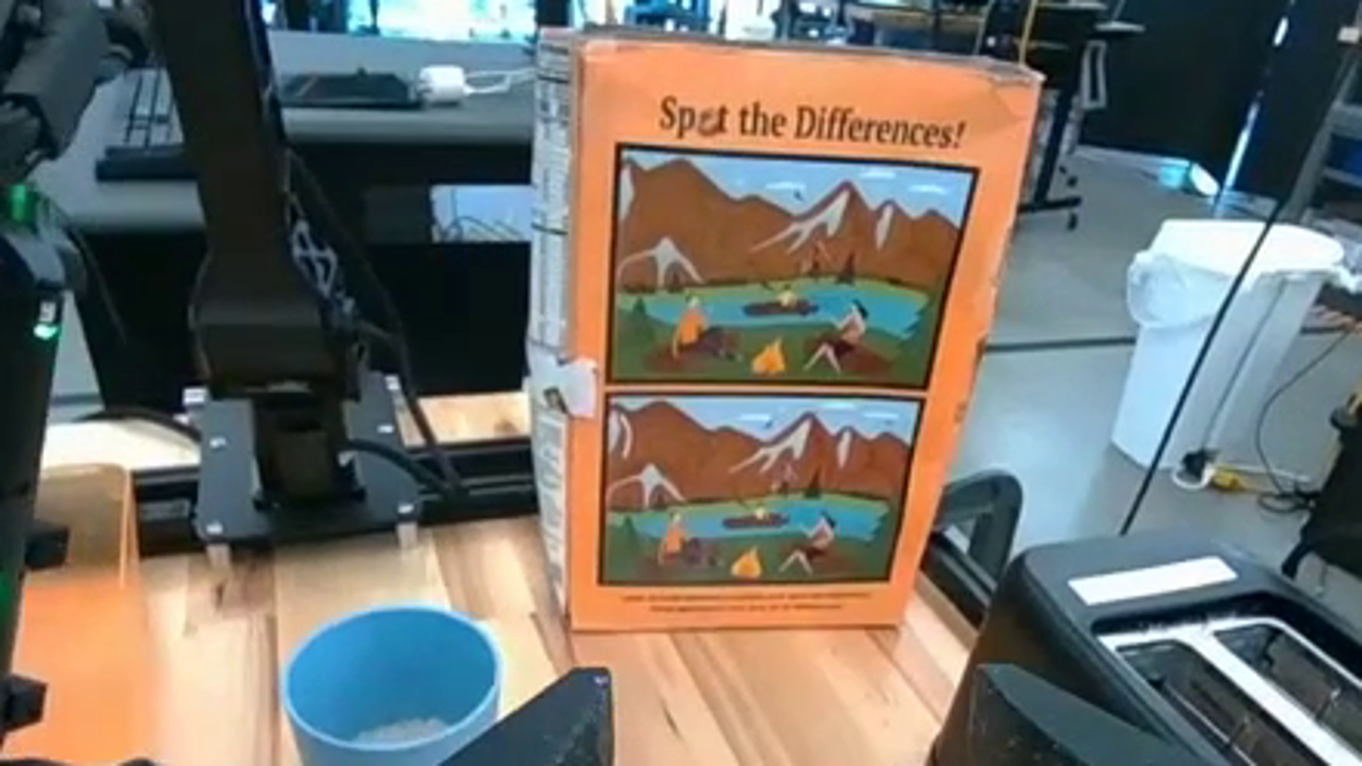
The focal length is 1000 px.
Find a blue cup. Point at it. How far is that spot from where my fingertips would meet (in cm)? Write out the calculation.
Where the fingertips would meet: pixel (806, 702), depth: about 10.9 cm
Blue cup: pixel (396, 705), depth: about 41.6 cm
Ahead = object depth - fingertip depth = 41.6 - 10.9 = 30.7 cm
Right of the fingertips: about -14.0 cm
Down from the fingertips: about 5.4 cm
Straight-line distance = sqrt(ahead^2 + right^2 + down^2) = sqrt(30.7^2 + (-14.0)^2 + 5.4^2) = 34.2 cm
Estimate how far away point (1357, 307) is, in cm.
364.2
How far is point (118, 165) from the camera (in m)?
0.97
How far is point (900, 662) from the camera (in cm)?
56.3
